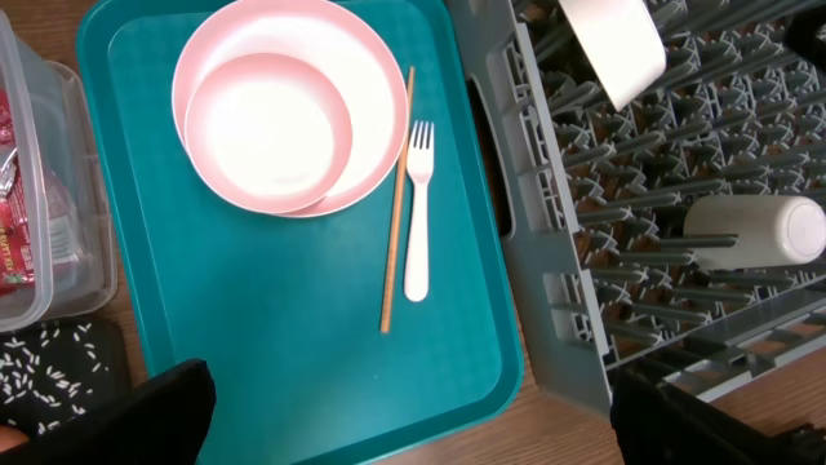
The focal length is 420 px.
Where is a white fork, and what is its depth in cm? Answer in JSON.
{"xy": [420, 150], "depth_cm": 37.9}
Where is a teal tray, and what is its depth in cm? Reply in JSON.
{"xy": [256, 284], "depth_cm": 34.6}
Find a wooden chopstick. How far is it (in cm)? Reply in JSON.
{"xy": [411, 72], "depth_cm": 38.4}
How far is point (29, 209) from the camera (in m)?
0.225
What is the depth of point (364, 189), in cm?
35.7
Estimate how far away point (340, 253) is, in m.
0.364
